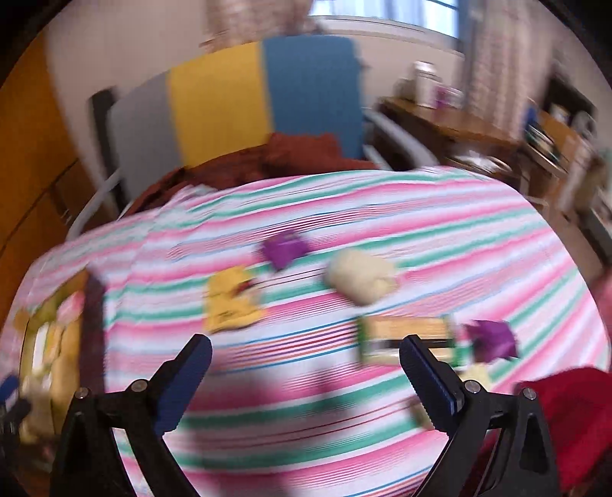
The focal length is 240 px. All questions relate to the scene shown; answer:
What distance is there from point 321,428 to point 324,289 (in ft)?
0.52

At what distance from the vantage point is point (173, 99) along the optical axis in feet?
2.16

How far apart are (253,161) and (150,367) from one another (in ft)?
2.21

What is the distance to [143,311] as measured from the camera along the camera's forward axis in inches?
10.67

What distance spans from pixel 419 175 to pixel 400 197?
0.318ft

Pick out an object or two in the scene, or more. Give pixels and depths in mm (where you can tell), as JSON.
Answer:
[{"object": "cream bun-shaped pack", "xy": [359, 281], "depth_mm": 244}, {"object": "purple wrapper", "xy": [285, 249], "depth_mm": 294}, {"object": "red sleeve", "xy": [574, 412]}, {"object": "yellow packet", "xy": [233, 301], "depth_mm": 238}]

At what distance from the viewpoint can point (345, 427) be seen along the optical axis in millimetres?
179

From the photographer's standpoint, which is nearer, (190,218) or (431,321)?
(431,321)

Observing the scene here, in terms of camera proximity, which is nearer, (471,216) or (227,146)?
(471,216)

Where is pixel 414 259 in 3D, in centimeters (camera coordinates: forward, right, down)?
(29.8, 15.1, -1.1)

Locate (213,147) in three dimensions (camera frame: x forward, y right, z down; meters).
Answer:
(0.813, -0.371, -0.489)

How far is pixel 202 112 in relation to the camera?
0.72 meters

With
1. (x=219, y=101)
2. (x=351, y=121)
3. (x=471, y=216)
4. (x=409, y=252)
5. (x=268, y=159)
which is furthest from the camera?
(x=351, y=121)

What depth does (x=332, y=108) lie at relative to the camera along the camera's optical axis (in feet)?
2.50

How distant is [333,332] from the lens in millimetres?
246

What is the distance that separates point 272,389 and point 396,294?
177 mm

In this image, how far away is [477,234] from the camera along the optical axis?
1.038 feet

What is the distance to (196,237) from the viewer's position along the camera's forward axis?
35.9 centimetres
